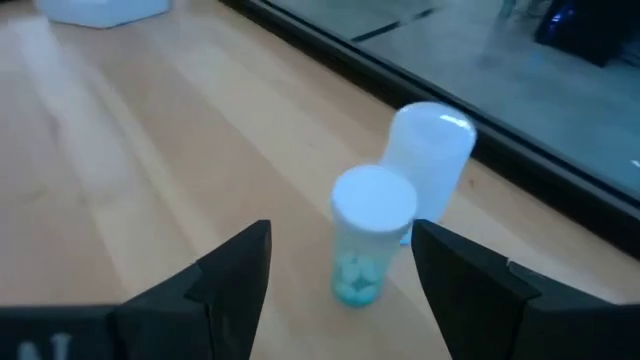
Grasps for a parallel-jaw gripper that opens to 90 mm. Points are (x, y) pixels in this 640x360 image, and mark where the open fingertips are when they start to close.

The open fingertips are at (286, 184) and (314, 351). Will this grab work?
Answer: No

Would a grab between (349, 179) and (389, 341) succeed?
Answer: Yes

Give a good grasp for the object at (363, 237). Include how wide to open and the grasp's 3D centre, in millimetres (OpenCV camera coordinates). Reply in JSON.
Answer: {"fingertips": [[300, 230], [430, 264]], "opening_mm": 49, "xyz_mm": [17, 26, 120]}

